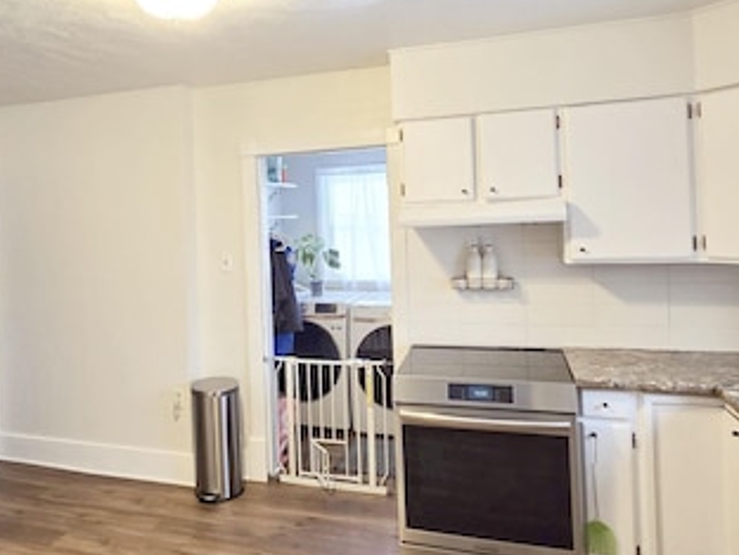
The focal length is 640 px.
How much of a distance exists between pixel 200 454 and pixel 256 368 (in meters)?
0.58

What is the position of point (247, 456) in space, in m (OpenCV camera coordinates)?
(-0.77, 1.08, 3.94)

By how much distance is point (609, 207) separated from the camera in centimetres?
310

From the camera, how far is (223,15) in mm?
2505

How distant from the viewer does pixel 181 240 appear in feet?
12.2

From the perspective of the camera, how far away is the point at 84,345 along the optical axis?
3.93 m

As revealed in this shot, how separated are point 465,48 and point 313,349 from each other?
251 centimetres

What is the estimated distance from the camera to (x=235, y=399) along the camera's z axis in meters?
3.69

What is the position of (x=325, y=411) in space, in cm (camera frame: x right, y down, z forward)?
(-34, 91, 451)

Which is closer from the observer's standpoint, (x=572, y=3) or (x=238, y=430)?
(x=572, y=3)

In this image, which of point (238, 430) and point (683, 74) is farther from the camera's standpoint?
point (238, 430)

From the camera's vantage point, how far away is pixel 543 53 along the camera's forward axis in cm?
307

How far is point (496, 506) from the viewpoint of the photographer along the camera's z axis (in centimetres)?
291

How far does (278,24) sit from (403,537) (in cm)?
231

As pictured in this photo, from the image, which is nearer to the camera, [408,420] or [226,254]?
[408,420]

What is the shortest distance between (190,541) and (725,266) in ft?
9.38

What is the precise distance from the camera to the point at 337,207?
560 centimetres

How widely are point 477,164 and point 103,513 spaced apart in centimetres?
271

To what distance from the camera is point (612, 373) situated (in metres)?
2.90

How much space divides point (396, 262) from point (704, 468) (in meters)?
1.60

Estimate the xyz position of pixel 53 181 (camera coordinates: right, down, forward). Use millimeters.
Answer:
(-2059, -624, 3866)
